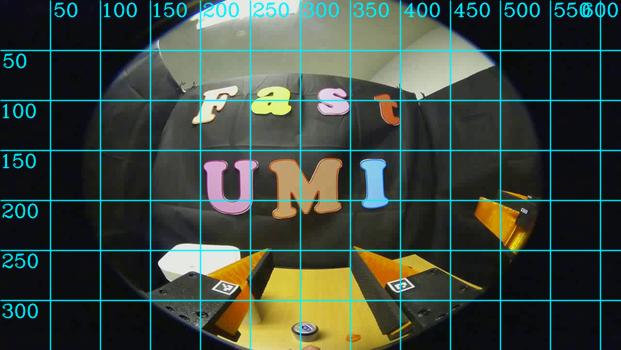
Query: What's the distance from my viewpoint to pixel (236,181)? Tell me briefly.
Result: Looks like 66.3 centimeters.
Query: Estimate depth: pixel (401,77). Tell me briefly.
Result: 105.4 centimeters from the camera.
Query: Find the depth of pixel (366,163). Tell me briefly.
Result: Its depth is about 68.9 centimeters.
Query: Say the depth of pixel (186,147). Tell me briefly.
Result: About 64.5 centimeters.
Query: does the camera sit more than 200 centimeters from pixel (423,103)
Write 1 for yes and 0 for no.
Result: 0
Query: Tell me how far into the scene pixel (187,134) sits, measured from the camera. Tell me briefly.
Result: Around 65.5 centimeters.
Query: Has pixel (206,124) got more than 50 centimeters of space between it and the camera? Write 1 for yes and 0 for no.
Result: 1
